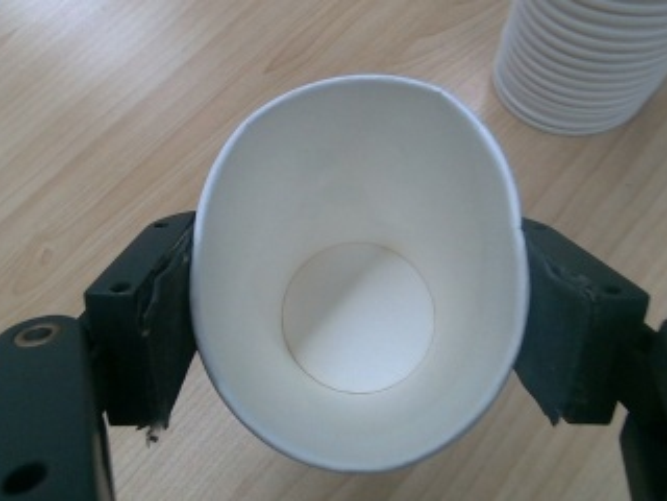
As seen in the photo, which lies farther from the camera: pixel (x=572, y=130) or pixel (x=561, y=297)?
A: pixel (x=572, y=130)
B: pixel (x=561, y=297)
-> A
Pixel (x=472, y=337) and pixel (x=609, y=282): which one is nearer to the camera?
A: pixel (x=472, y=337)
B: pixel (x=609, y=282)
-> B
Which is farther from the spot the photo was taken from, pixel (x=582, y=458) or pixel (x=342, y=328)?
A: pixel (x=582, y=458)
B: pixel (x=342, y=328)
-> A
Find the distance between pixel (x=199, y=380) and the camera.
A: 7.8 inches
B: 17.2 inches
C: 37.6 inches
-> A
